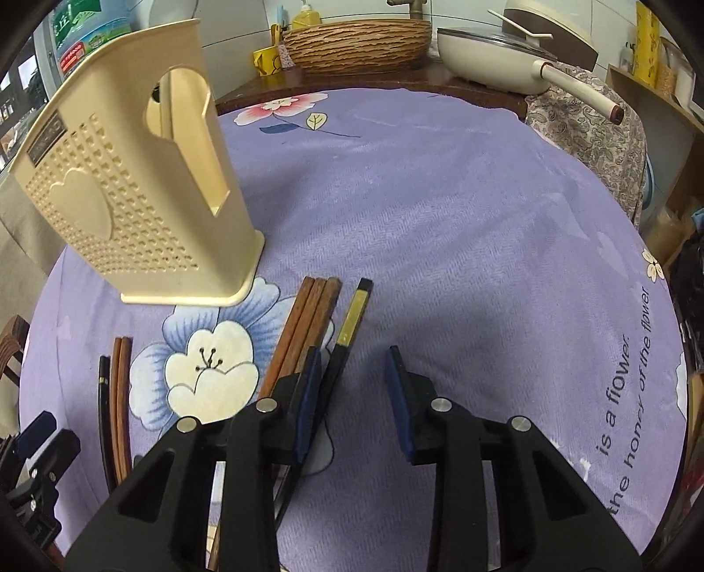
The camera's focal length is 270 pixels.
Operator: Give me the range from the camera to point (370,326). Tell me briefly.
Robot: Roughly 0.136 m from the viewpoint.
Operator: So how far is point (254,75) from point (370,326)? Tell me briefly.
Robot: Straight line: 0.972 m.
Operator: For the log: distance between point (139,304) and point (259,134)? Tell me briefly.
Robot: The distance is about 0.252 m.
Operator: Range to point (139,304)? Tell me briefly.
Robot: 0.163 m from the camera.
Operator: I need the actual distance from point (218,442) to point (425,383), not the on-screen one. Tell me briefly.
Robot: Close to 0.070 m.
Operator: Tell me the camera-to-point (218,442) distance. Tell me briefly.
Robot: Looks like 0.062 m.
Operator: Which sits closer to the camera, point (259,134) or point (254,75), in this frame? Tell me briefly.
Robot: Point (259,134), it seems.
